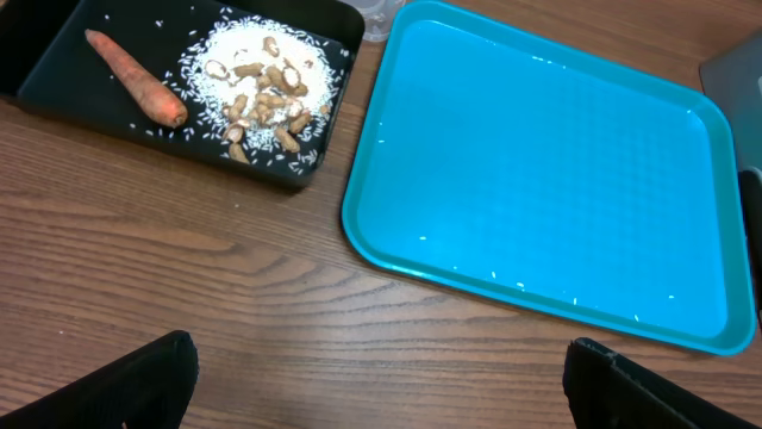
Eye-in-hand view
For the fingers to point straight at the black tray seen at (56, 82), how much horizontal and vertical travel is needed (meters)? No need to be exact.
0.28 to the left; 0.03 up
How far should the end effector advance along its axis to be level with the black tray seen at (56, 82) (meters)? No need to be exact. Digits only.
0.27
